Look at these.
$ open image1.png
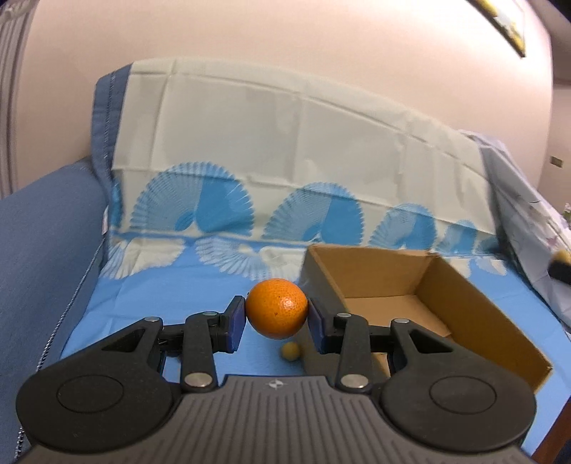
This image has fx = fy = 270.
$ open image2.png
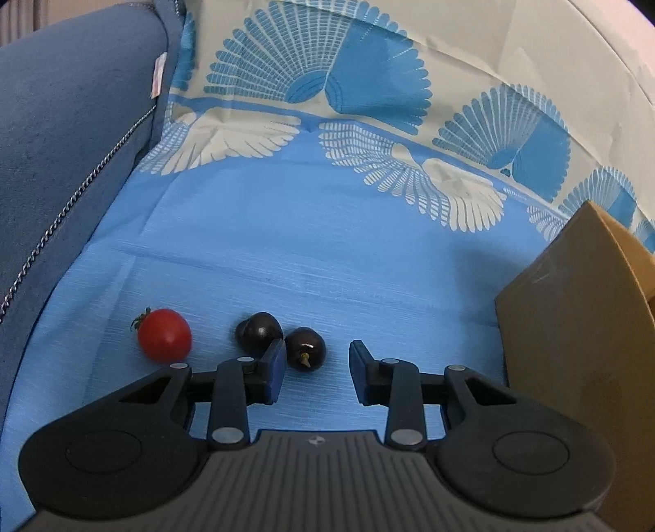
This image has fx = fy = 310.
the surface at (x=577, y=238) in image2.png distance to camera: 16.4cm
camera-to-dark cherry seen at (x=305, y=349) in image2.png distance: 16.8cm
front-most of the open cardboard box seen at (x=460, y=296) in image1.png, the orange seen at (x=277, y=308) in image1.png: the orange
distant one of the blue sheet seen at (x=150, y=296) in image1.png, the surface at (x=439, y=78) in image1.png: the surface at (x=439, y=78) in image1.png
